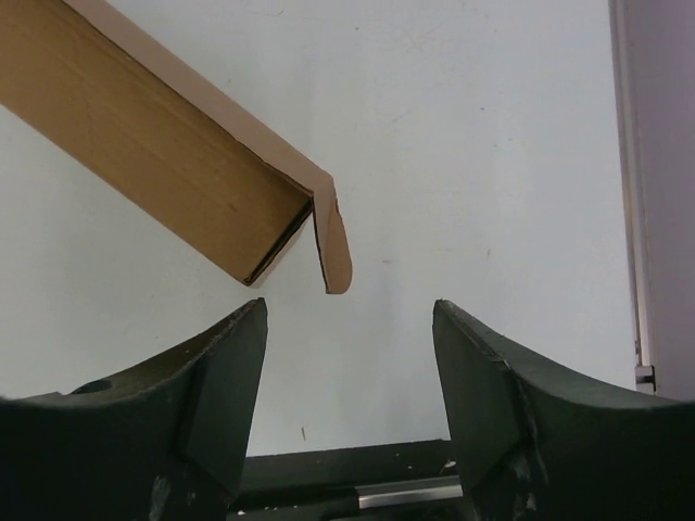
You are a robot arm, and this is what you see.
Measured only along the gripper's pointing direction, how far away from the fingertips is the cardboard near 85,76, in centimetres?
10
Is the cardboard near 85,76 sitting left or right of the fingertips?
left
